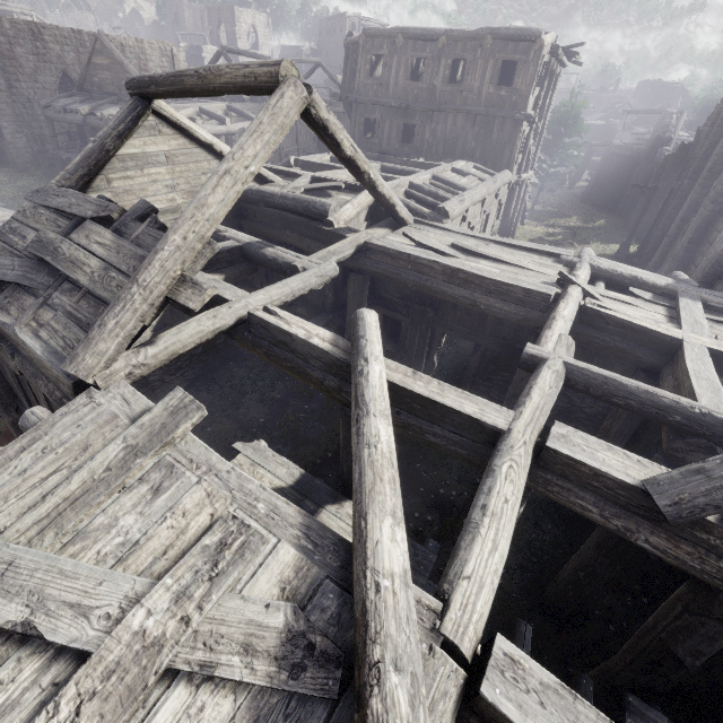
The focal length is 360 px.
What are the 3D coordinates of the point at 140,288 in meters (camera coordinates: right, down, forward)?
(-2.78, -0.92, 4.55)

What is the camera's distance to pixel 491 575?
9.43ft

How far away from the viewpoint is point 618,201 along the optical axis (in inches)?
1410

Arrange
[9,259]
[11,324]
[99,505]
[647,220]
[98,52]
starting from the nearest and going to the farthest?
[99,505] < [11,324] < [9,259] < [98,52] < [647,220]

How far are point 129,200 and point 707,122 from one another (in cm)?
3241

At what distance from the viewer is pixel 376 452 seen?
332 cm

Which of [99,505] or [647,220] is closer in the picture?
[99,505]

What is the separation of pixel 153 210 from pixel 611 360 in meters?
10.9

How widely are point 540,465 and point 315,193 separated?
978 centimetres

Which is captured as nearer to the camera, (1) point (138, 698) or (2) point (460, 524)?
(1) point (138, 698)

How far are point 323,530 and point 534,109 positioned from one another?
22450 mm

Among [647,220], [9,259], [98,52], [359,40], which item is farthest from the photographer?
[647,220]

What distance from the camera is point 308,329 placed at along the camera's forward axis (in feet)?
18.3

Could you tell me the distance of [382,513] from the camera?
285 cm

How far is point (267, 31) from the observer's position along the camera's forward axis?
53031 millimetres

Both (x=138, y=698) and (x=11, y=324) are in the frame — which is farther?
(x=11, y=324)

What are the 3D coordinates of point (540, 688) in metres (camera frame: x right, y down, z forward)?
(1.18, 2.15, 2.38)

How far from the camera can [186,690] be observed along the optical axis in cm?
240

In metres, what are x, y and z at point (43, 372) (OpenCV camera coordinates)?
(-4.36, 0.15, 4.96)

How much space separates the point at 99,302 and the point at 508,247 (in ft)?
28.7

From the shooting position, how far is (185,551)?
2.99m

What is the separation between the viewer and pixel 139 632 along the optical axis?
2.52 metres

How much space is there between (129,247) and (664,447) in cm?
820
